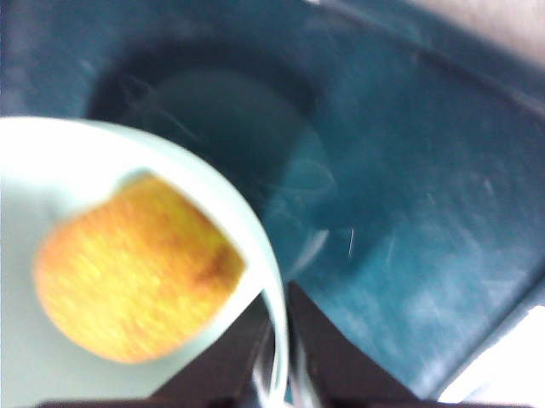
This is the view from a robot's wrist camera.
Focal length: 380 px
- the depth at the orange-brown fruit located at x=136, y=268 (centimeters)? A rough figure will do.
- About 11cm.
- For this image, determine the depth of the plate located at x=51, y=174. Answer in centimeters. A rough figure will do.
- The camera is 13cm from the plate located at x=51, y=174.
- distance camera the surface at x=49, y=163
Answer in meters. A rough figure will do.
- Looks like 0.13m.
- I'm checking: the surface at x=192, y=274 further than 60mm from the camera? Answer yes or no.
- yes
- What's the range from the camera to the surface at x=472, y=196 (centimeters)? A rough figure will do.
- Looks like 13cm.
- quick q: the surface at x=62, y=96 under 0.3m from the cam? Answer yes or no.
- yes
